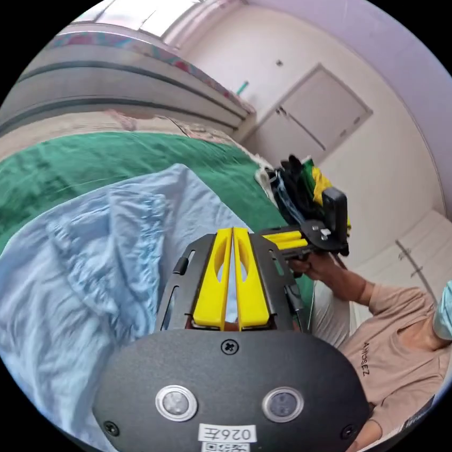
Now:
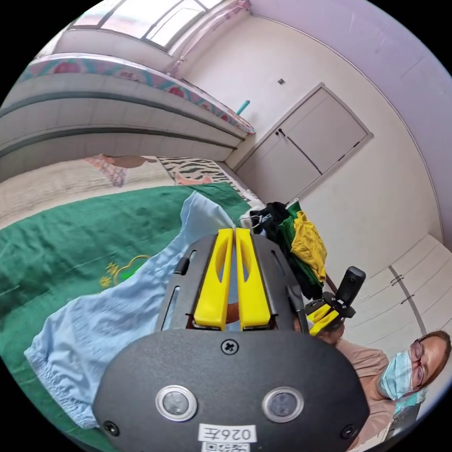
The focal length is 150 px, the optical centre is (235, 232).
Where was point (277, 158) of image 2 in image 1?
[279, 134]
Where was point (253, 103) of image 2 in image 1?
[252, 84]
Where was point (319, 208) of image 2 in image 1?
hidden
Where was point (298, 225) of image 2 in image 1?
[316, 174]
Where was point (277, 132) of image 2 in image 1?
[278, 111]
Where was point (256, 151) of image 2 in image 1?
[258, 129]
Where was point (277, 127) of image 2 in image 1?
[278, 105]
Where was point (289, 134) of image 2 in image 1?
[290, 111]
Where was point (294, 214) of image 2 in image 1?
[308, 169]
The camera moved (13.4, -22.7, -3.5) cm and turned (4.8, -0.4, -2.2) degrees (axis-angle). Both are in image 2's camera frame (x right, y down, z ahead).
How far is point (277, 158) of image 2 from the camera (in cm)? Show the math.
Same point in image 1: (279, 134)
Lens distortion: too large to triangulate
Estimated depth ~ 304.1 cm
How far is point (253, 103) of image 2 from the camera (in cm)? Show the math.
Same point in image 1: (252, 84)
Lens distortion: too large to triangulate
Estimated depth ~ 270.1 cm
